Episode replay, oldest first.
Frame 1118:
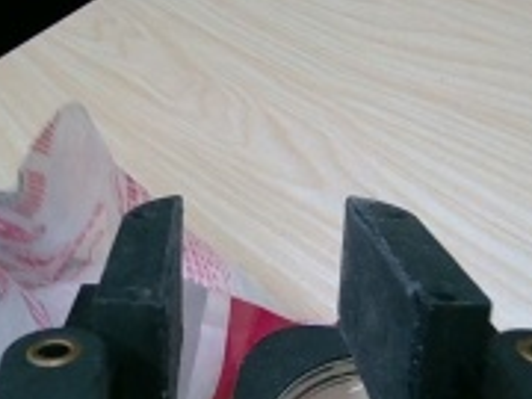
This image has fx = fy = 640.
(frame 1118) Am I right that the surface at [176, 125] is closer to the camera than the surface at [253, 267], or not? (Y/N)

N

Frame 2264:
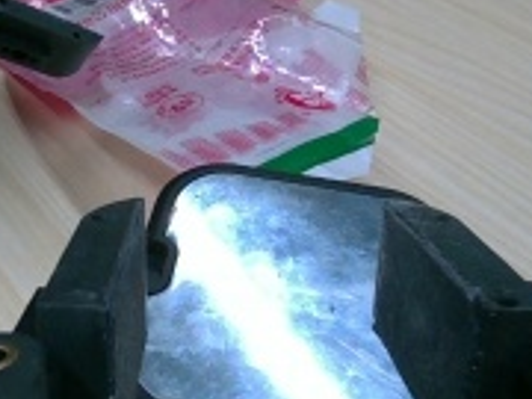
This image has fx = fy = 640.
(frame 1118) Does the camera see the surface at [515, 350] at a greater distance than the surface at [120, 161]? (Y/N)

N

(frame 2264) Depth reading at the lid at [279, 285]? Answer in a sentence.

I'd say 15.1 cm.

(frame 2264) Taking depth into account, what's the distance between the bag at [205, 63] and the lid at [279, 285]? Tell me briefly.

Estimated: 15.5 cm.

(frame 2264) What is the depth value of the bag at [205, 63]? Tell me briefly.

Roughly 28.1 cm.

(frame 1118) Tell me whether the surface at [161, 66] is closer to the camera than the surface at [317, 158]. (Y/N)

N

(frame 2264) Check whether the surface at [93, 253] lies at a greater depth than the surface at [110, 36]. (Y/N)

N

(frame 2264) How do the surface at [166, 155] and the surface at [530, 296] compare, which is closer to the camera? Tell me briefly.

Going with the surface at [530, 296].

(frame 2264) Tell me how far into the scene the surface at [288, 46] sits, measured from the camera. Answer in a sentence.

It's roughly 28.3 cm from the lens.

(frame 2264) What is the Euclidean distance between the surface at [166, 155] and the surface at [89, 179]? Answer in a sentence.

I'd say 6.0 cm.

